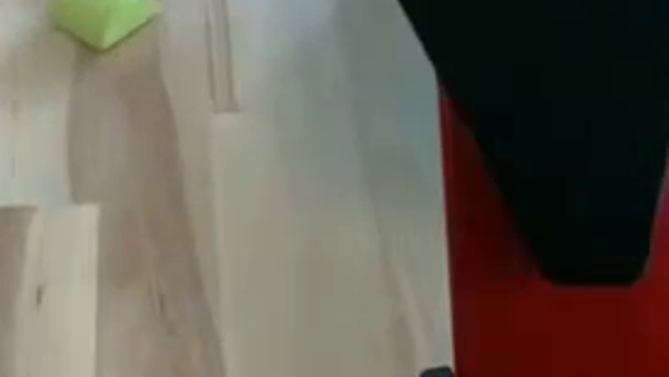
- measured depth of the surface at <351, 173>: 35.9 centimeters
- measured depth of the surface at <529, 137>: 7.5 centimeters
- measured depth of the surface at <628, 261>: 8.1 centimeters
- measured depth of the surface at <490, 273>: 8.9 centimeters
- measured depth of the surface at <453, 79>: 7.4 centimeters
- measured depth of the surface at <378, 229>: 34.2 centimeters
